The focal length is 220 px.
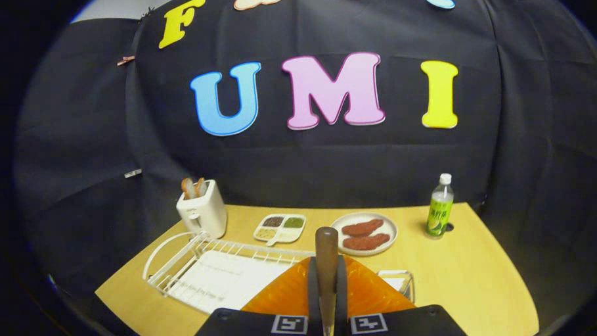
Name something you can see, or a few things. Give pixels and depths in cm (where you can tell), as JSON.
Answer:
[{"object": "green bottle", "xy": [440, 207], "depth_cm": 45.0}, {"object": "small wire basket", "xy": [398, 279]}, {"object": "spoon", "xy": [326, 251], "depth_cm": 11.3}, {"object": "white wire dish rack", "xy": [199, 267]}, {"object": "small divided dish", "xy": [279, 228], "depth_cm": 67.7}, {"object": "white holder", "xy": [202, 210], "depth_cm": 59.8}]

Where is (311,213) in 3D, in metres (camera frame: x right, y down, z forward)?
(0.045, 0.190, 0.770)

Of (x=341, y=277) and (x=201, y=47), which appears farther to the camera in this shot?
(x=201, y=47)

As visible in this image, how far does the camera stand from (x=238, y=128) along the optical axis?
808 millimetres

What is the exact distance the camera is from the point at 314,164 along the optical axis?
806mm

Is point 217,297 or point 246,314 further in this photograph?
point 217,297

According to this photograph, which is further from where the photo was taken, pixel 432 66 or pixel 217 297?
pixel 432 66

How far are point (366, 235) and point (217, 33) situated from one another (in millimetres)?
1027

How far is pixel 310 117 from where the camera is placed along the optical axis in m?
0.75

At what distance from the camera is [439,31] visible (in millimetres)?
523

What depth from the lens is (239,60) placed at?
71.1cm

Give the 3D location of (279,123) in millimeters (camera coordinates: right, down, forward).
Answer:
(-73, -185, 776)

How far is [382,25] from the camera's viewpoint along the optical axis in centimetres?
57.2

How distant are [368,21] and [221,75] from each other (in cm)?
60.4

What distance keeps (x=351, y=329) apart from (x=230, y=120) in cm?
84.9

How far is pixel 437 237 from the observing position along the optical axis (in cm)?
47.7

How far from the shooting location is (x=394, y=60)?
0.62 metres

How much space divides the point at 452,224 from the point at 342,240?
35.6 cm
